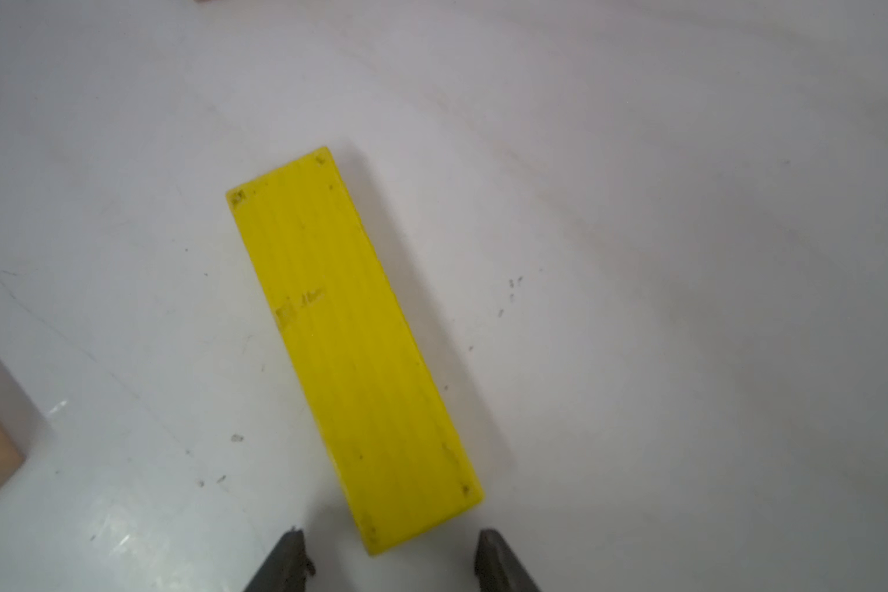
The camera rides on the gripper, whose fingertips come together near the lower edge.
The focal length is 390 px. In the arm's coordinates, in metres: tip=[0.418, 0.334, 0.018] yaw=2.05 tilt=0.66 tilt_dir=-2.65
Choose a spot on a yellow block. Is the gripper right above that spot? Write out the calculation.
Yellow block: pixel (409, 479)
Going straight down, the gripper lands at: (389, 555)
Gap right in the picture ≈ 0.004 m
Gap up in the picture ≈ 0.019 m
Picture right, in the arm's axes = (cos(yaw), sin(yaw)) = (cos(2.05), sin(2.05)) = (-0.461, 0.887)
Picture up, in the arm's axes = (-sin(yaw), cos(yaw)) = (-0.887, -0.461)
Move = gap right × picture right + gap up × picture up = 0.004 × (-0.461, 0.887) + 0.019 × (-0.887, -0.461) = (-0.019, -0.005) m
Goal = tip + move = (0.418, 0.334) + (-0.019, -0.005) = (0.399, 0.329) m
Length of the move = √((-0.019)² + (-0.005)²) = 0.01965 m
Lined up (within 0.02 m)? 0.01965 < 0.02, so yes
